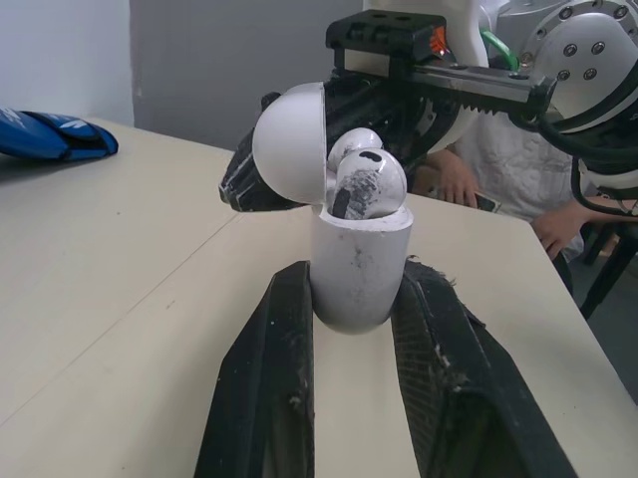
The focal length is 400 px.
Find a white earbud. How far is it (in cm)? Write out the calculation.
Position in the image: (360, 138)
Edges: (328, 159), (376, 133)
Size in the image = √((376 - 328)² + (159 - 133)²) = 55 px
True size ≈ 1.1 cm
Distance from the camera = focal length · true size / size in the image = 400 · 1.1 / 55 = 8.0 cm
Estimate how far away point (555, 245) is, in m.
0.851
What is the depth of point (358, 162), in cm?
7.2
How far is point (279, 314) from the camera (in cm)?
7.0
